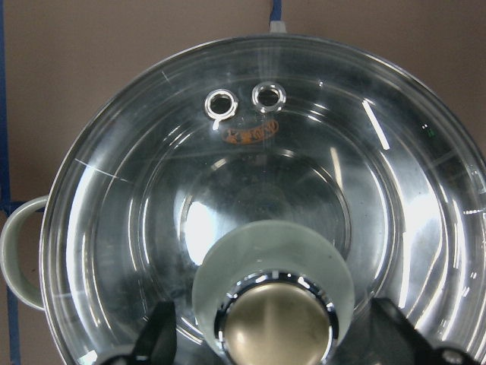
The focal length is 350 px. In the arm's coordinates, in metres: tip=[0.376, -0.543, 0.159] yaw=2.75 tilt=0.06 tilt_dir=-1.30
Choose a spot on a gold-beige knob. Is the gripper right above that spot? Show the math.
Gold-beige knob: at (277, 323)
Going straight down, the gripper lands at: (271, 312)
Offset right in the image ~ 0.001 m
Offset up in the image ~ 0.013 m, ignoring height (the point only appears below the landing spot because of the viewpoint)
Image right, in the arm's axes = (cos(yaw), sin(yaw)) = (cos(2.75), sin(2.75)) = (-0.924, 0.382)
Image up, in the arm's axes = (-sin(yaw), cos(yaw)) = (-0.382, -0.924)
Move = offset right * image right + offset up * image up = 0.001 * (-0.924, 0.382) + 0.013 * (-0.382, -0.924) = (-0.006, -0.012) m
Goal = tip + move = (0.376, -0.543) + (-0.006, -0.012) = (0.370, -0.555) m
Length of the move = sqrt((-0.006)**2 + (-0.012)**2) = 0.013 m
Lined up (within 0.02 m)? 0.013 < 0.02, so yes
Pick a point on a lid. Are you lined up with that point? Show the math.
Lid: at (392, 189)
Going straight down, the gripper lands at: (271, 312)
Offset right in the image ~ 0.081 m
Offset up in the image ~ 0.051 m
Image right, in the arm's axes = (cos(yaw), sin(yaw)) = (cos(2.75), sin(2.75)) = (-0.924, 0.382)
Image up, in the arm's axes = (-sin(yaw), cos(yaw)) = (-0.382, -0.924)
Move = offset right * image right + offset up * image up = 0.081 * (-0.924, 0.382) + 0.051 * (-0.382, -0.924) = (-0.094, -0.016) m
Goal = tip + move = (0.376, -0.543) + (-0.094, -0.016) = (0.282, -0.559) m
Length of the move = sqrt((-0.094)**2 + (-0.016)**2) = 0.095 m
Lined up (within 0.02 m)? 0.095 >= 0.02, so no
